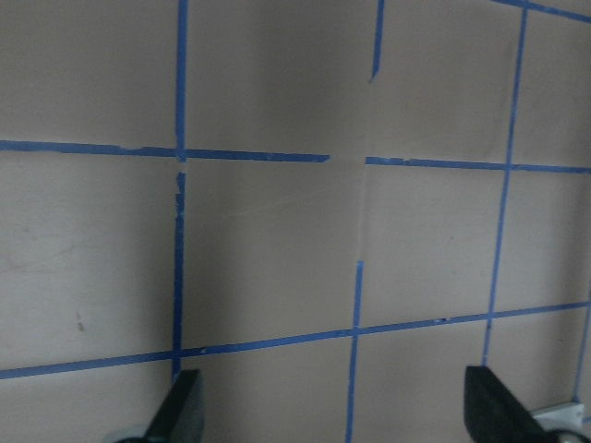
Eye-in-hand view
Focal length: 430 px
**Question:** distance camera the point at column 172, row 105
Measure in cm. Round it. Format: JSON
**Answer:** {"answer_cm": 47}

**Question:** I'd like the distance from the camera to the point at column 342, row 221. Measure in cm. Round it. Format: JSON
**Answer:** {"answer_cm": 58}

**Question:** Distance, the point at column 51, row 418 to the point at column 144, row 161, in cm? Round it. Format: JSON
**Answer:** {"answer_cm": 30}

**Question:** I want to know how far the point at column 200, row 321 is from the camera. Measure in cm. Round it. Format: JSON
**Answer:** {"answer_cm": 52}

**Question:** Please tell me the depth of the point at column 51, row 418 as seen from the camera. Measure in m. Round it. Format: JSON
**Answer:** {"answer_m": 0.47}

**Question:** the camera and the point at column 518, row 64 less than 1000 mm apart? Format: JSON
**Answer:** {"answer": true}

